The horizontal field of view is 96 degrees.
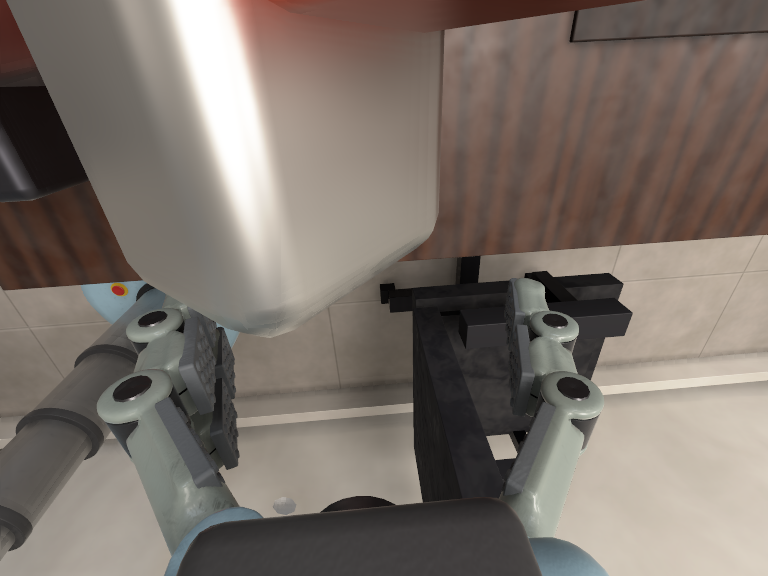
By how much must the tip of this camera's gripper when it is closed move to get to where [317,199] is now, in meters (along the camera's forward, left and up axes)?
(-0.095, 0.002, 0.021)

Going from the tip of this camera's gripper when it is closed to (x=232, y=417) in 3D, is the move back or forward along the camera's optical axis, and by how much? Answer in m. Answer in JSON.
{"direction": "back", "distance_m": 0.026}

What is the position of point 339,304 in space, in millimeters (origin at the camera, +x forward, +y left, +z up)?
(1442, 185, -69)

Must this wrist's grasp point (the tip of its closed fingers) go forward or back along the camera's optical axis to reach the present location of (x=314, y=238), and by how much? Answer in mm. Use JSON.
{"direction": "back", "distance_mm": 94}

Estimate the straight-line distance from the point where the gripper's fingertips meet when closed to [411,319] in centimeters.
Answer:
137.2

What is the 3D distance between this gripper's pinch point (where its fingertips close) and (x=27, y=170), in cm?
21.0

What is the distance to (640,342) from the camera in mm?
1666

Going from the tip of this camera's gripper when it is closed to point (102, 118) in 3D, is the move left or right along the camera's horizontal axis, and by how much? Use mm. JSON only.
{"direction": "left", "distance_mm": 29}

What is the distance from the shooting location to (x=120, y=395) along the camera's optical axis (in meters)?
0.08

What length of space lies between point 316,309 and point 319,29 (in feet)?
0.13

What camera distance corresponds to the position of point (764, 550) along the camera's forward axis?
3.718 feet

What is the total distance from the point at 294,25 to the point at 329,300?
0.125 feet

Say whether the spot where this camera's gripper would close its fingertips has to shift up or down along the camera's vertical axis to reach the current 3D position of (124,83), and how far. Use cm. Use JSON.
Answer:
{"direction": "up", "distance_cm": 3.1}

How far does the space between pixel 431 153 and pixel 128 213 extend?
5.6 cm

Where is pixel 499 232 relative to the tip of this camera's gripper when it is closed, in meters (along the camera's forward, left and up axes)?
(0.339, -0.169, 0.086)

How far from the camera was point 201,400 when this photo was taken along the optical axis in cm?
9.4

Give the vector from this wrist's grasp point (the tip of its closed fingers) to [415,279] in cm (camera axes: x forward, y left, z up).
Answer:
(126.2, -13.6, 4.3)

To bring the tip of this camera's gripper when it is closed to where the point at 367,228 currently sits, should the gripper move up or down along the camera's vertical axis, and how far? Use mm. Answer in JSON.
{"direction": "up", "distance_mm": 19}

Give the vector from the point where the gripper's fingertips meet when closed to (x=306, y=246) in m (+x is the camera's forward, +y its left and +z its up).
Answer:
(-0.095, 0.004, 0.014)

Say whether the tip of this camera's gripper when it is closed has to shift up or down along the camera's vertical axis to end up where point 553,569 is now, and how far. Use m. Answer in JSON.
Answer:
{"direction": "down", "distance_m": 0.029}
